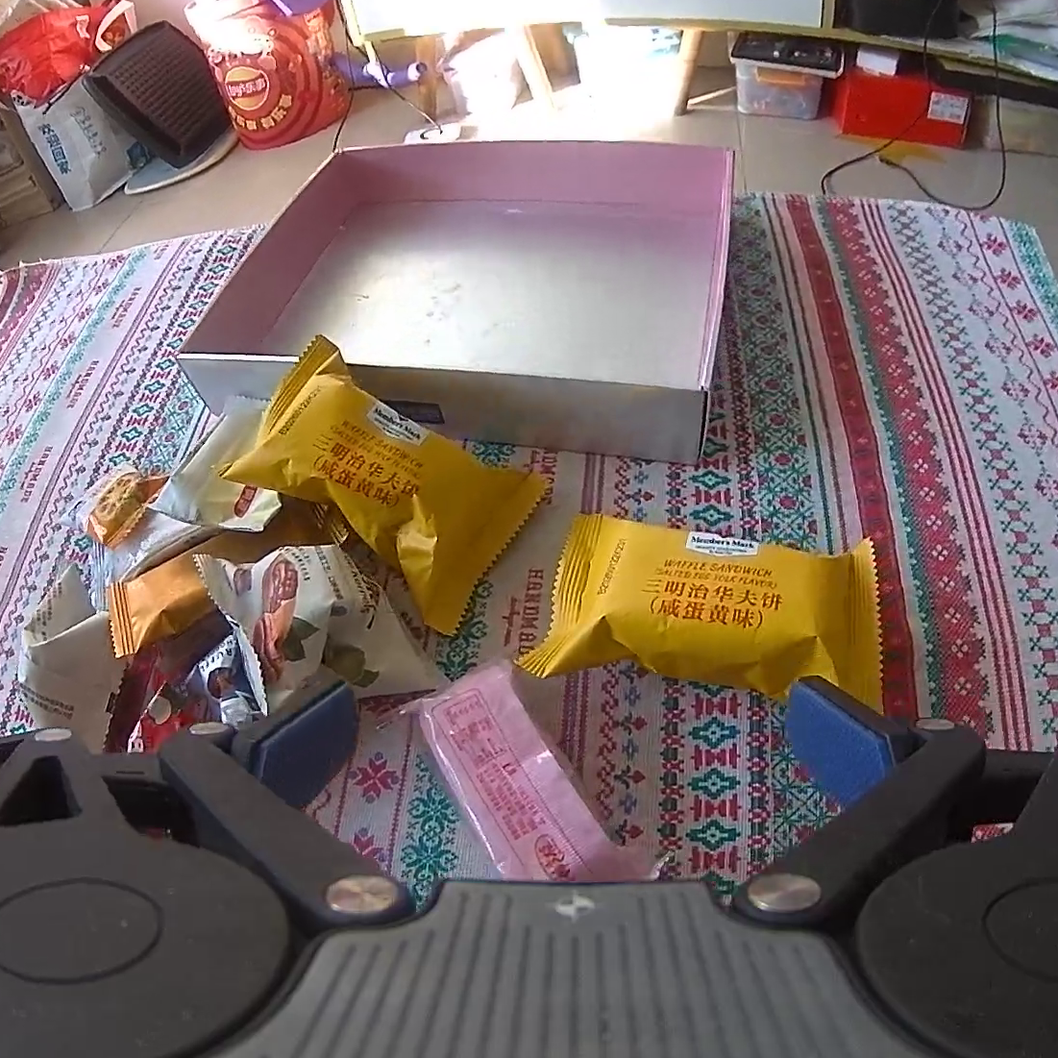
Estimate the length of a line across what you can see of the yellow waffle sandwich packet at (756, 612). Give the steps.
Actual span ≈ 11.1 cm
Edge pixels: (554, 593), (878, 625)
Span in pixels = sqrt((878 - 554)^2 + (625 - 593)^2) = 326 px
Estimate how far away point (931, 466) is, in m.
0.287
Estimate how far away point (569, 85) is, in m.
1.153
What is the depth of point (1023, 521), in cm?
26.7
